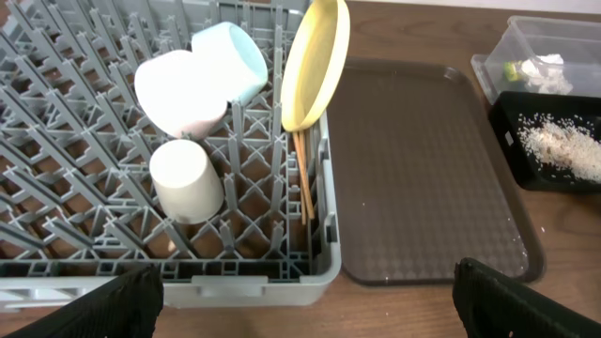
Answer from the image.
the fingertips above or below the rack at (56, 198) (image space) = Below.
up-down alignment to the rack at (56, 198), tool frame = Down by 0.120 m.
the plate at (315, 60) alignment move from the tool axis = Right by 0.017 m, up by 0.021 m.
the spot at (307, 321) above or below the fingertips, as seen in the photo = Below.
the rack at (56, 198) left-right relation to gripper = Left.
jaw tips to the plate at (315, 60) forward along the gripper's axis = 0.385 m.
